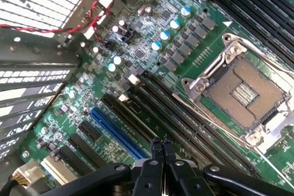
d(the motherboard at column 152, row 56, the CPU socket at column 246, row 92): 9.5 cm.
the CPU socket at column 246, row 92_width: 5.8 cm.
